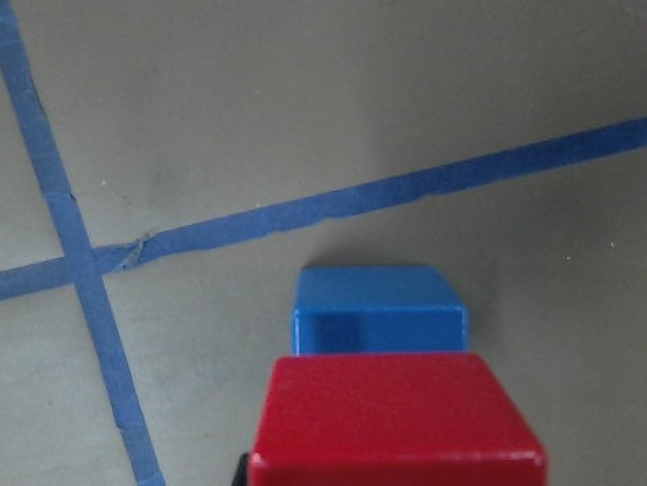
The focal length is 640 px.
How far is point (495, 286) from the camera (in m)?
0.225
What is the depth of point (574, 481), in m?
0.242
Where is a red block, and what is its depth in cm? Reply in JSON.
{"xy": [392, 477], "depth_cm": 11.7}
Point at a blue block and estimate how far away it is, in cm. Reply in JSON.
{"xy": [378, 311], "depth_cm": 17.6}
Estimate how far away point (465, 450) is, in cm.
11.7
